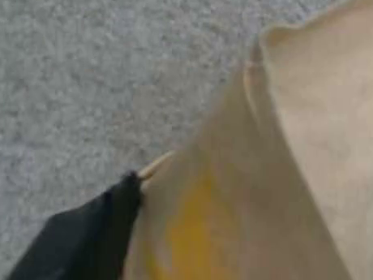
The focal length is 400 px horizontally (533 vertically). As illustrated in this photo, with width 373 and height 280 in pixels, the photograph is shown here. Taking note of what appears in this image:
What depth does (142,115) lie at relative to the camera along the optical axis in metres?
0.165

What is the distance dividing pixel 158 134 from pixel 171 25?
1.72 inches

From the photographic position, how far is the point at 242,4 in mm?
212

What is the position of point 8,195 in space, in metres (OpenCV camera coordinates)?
(-0.055, 0.014, 0.135)

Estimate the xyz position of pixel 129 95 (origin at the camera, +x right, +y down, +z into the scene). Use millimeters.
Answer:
(-22, -13, 165)

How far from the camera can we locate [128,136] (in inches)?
6.27

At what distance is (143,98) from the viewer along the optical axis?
6.61 inches

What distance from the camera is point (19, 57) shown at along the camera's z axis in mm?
154

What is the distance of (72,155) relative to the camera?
148mm

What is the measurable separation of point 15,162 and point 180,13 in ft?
0.294

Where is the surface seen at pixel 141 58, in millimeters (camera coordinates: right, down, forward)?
(-18, -25, 174)

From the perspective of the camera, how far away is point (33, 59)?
15.6cm

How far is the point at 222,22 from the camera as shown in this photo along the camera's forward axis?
201mm

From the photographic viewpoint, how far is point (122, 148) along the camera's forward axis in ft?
0.514
